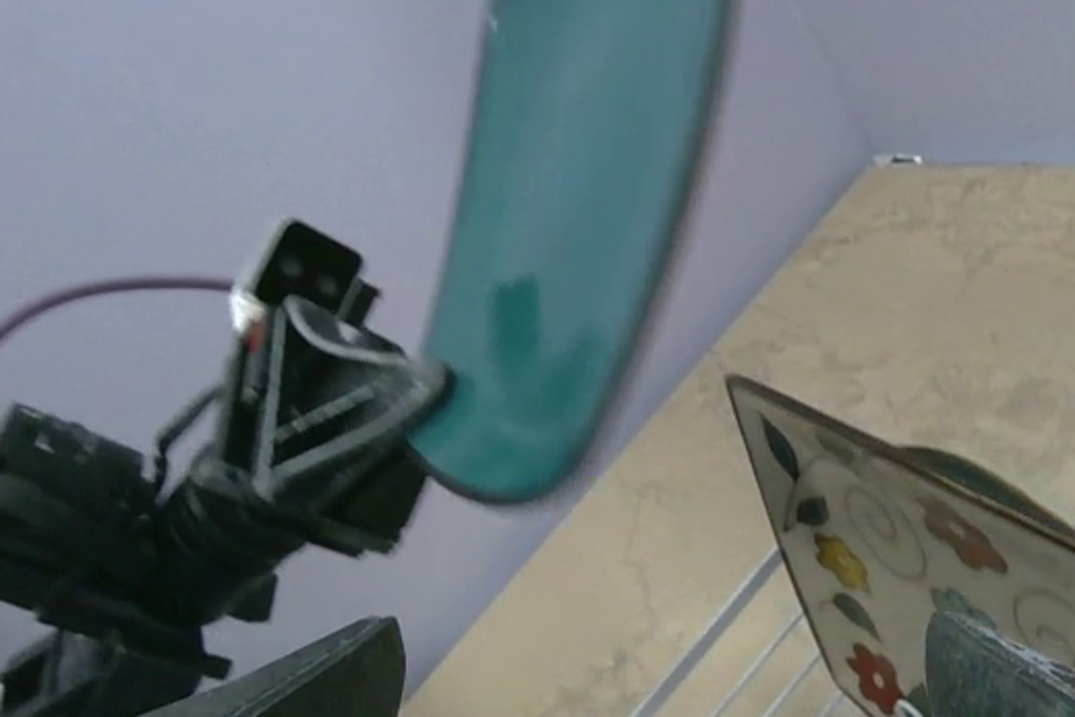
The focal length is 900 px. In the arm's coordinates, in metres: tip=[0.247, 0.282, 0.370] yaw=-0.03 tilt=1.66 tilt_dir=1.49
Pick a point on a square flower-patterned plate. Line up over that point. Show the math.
Square flower-patterned plate: at (902, 548)
Where the gripper would land: below the image
Offset right in the image ≈ 0.001 m
Offset up in the image ≈ 0.164 m
Image right, in the arm's axes = (cos(yaw), sin(yaw)) = (cos(-0.03), sin(-0.03)) = (1.000, -0.030)
Image up, in the arm's axes = (-sin(yaw), cos(yaw)) = (0.030, 1.000)
Move = offset right × image right + offset up × image up = 0.001 × (1.000, -0.030) + 0.164 × (0.030, 1.000) = (0.006, 0.164) m
Target = tip + move = (0.247, 0.282) + (0.006, 0.164) = (0.253, 0.446) m
Distance to move = √(0.006² + 0.164²) = 0.164 m
Lined up before the move (within 0.02 m)? 0.164 ≥ 0.02, so no
